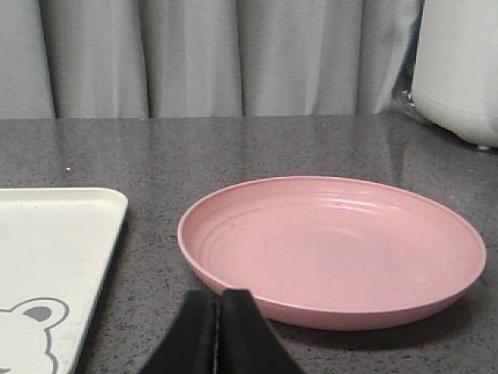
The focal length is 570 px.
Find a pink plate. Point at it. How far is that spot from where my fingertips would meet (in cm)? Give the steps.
Where the fingertips would meet: at (217, 332), depth: about 12.0 cm
Pink plate: at (341, 254), depth: about 39.5 cm
Ahead = object depth - fingertip depth = 39.5 - 12.0 = 27.5 cm
Right of the fingertips: about 8.5 cm
Down from the fingertips: about 1.5 cm
Distance = sqrt(ahead^2 + right^2 + down^2) = sqrt(27.5^2 + 8.5^2 + 1.5^2) = 28.8 cm
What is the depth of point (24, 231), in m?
0.439
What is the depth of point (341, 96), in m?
0.775
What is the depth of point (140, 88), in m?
0.769
